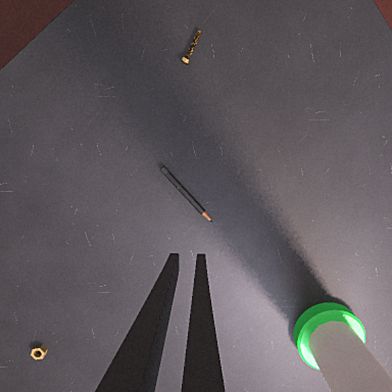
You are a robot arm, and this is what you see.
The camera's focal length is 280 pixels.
lens-to-spot at pixel (208, 213) distance (millimetres): 346
d_depth(the nut at (36, 353), the bolt at (191, 49)) (millimetres): 77
the pencil at (185, 192) z distance from camera (millimetres): 334
the spot at pixel (6, 1) depth (from camera) (millimetres): 877
the spot at pixel (107, 64) range from camera (millimetres): 315
distance from camera to the spot at pixel (93, 28) (millimetres): 308
real distance the pencil at (185, 192) to the nut at (36, 353) (millimetres): 295
